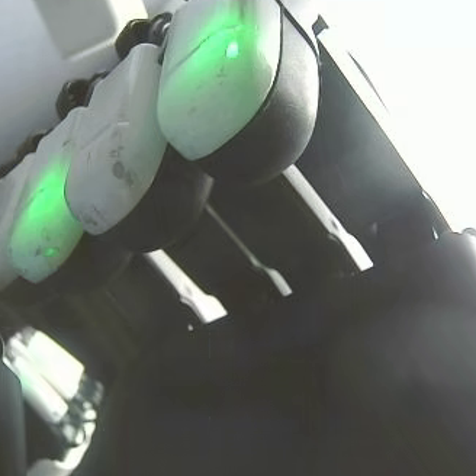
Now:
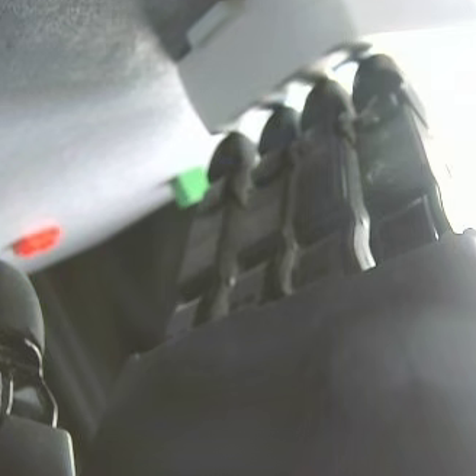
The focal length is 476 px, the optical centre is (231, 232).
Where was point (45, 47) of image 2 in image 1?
out of view
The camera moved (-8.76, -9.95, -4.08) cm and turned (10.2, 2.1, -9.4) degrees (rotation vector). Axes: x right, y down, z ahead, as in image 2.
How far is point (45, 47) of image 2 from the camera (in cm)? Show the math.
Match in image 1: out of view, so can't triangulate
Depth ≈ 13.0 cm
